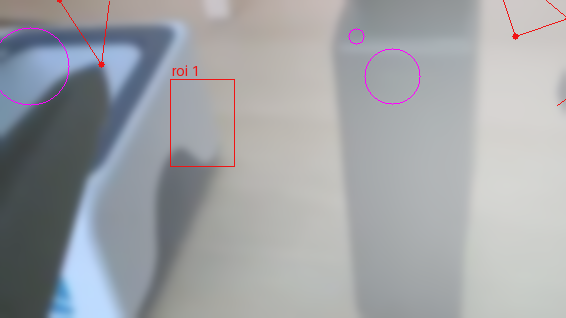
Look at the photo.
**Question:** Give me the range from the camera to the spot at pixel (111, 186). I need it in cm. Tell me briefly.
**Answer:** Approximately 18.6 cm.

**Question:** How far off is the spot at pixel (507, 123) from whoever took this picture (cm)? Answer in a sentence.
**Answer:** It's roughly 29.0 cm from the lens.

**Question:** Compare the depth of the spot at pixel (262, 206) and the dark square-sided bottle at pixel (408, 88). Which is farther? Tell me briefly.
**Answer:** Looks like the spot at pixel (262, 206).

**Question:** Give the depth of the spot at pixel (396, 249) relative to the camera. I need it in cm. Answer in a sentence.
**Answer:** The camera is 17.9 cm from the spot at pixel (396, 249).

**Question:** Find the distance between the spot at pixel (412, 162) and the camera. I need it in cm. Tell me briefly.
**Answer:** Roughly 15.6 cm from the viewpoint.

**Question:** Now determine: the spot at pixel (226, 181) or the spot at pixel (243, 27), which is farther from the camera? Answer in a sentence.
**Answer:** The spot at pixel (243, 27) is the farther one.

